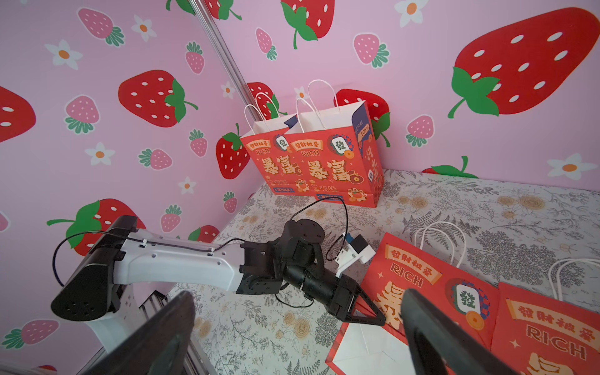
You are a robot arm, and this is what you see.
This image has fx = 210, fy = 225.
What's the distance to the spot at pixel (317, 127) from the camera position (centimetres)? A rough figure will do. 61
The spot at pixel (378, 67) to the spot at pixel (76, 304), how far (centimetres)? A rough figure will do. 72
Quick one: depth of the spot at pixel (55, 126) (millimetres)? 547
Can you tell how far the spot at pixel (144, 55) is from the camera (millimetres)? 655
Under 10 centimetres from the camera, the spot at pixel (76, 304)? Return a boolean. False
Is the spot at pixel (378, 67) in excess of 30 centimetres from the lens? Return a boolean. True
